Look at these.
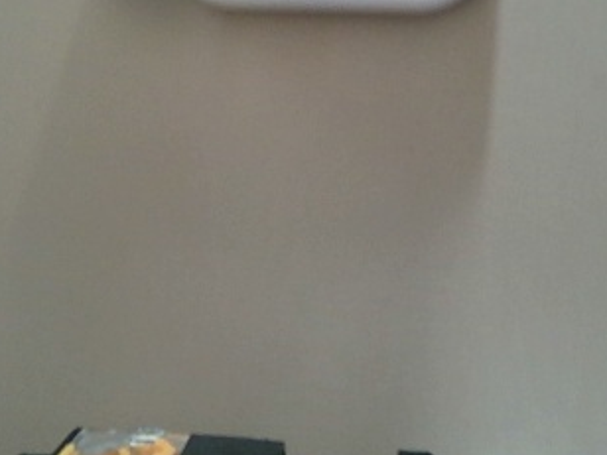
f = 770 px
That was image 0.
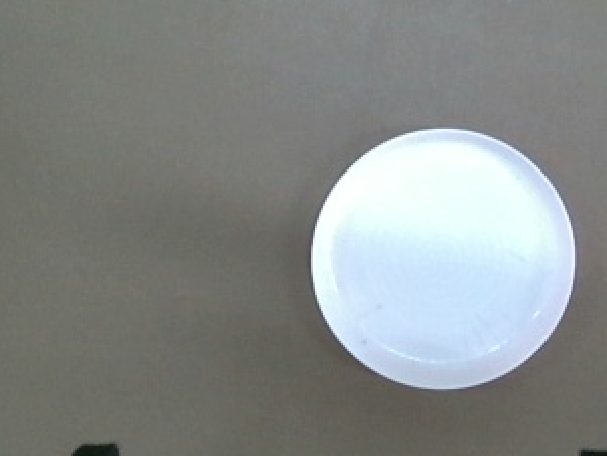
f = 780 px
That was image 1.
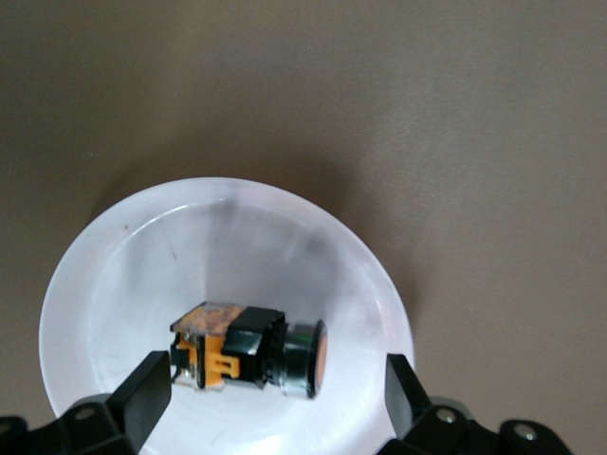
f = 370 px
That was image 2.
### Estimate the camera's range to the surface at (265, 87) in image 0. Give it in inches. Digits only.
17.0

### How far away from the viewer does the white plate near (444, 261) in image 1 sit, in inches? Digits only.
21.9

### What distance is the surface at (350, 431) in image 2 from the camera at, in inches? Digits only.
7.6

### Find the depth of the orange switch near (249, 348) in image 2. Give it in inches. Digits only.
6.2

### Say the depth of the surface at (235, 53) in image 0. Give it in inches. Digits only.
17.4

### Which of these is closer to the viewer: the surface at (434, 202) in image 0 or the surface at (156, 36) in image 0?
surface at (434, 202) in image 0

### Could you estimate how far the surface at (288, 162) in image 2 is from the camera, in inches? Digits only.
7.0

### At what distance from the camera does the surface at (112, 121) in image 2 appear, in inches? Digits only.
7.1

